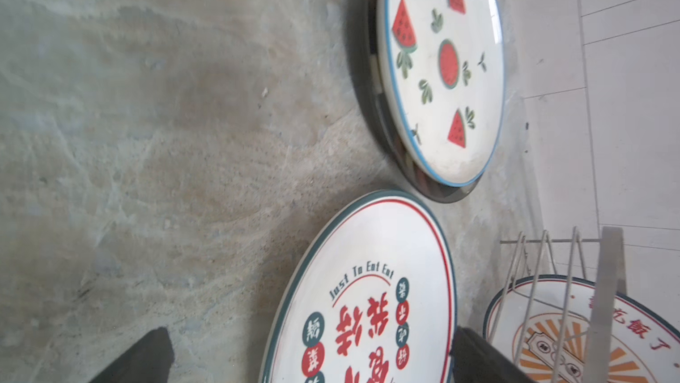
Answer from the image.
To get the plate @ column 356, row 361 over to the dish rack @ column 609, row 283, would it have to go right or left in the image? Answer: right
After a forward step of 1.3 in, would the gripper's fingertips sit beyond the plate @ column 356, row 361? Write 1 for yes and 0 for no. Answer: 0
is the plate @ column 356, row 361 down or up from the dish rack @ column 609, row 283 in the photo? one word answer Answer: down
